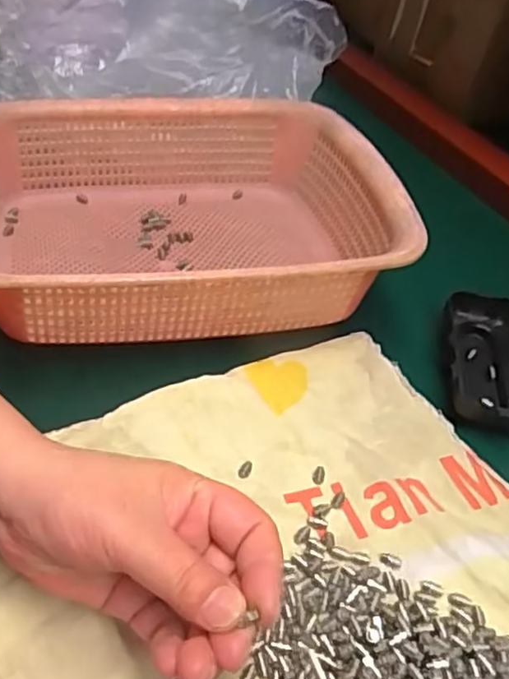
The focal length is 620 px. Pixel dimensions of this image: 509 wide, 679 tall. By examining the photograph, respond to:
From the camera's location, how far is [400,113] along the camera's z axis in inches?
26.22

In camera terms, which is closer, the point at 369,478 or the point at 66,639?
the point at 66,639

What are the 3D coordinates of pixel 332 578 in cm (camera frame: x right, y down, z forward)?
(3.7, 11.8, 30.2)

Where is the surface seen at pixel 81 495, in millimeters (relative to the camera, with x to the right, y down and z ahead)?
(-65, 59, 220)

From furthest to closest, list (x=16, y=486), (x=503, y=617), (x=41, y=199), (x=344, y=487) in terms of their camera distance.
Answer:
(x=41, y=199) > (x=344, y=487) > (x=503, y=617) > (x=16, y=486)

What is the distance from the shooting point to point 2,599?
26.2 centimetres

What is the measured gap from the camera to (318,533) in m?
0.323

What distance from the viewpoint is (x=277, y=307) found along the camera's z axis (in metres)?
0.387

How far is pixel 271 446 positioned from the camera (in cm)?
35.7

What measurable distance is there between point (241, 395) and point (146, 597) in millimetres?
150

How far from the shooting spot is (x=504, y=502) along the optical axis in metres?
0.362

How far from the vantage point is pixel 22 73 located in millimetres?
629

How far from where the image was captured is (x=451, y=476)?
0.369m

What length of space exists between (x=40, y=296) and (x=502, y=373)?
0.977ft

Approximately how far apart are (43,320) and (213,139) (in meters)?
0.235

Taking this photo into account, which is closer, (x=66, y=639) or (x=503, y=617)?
(x=66, y=639)

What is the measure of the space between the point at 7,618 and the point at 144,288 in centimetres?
18.4

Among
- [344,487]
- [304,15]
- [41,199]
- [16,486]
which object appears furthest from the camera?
[304,15]

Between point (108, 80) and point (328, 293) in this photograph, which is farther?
point (108, 80)

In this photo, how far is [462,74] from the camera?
0.699m

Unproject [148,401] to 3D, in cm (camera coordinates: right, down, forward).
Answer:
(-6.2, 3.7, 34.6)

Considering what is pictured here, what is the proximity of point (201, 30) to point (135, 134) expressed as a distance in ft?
0.743

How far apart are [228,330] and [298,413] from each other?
2.78 inches
